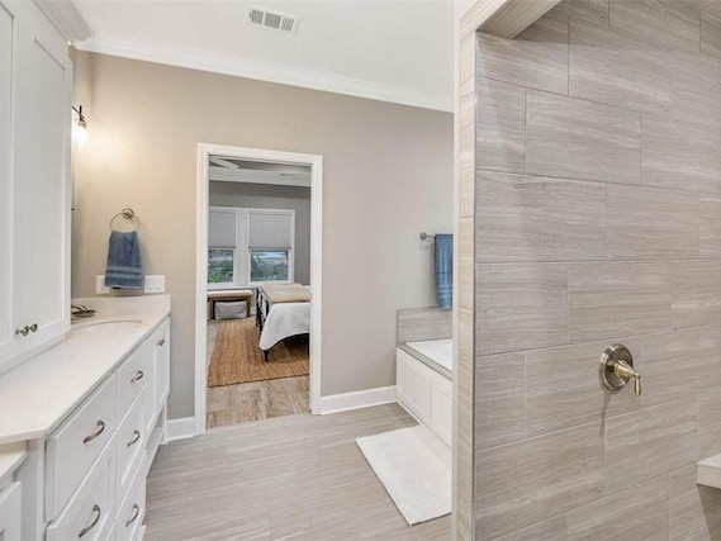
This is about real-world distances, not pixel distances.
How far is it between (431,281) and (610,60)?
2260 millimetres

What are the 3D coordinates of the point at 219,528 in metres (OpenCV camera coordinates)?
(-0.68, 1.26, 1.74)

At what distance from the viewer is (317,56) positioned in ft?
8.39

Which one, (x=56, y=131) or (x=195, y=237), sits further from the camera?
(x=195, y=237)

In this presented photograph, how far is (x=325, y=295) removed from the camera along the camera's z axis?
2.94 m

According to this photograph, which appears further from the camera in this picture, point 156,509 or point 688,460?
point 156,509

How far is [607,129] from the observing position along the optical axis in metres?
1.16

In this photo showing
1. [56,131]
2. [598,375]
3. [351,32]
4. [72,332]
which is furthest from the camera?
[351,32]

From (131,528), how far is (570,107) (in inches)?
92.4

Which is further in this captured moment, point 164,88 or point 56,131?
point 164,88

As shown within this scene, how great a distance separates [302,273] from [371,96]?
499 cm

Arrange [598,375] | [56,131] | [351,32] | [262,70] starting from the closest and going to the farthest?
[598,375]
[56,131]
[351,32]
[262,70]

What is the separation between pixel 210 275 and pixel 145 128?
200 inches

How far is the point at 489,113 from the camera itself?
1.01 m

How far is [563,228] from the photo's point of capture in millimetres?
1102

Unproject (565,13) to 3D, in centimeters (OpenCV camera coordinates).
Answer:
(66, -82, 109)

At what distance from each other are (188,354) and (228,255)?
4.95 m

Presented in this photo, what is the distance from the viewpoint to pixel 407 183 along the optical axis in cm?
316

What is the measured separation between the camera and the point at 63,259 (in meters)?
1.60

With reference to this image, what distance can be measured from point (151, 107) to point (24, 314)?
5.91 feet

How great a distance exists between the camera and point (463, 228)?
1038 millimetres

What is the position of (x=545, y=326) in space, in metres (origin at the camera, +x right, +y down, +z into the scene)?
(0.59, 0.18, 1.08)

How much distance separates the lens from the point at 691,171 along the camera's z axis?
1293mm
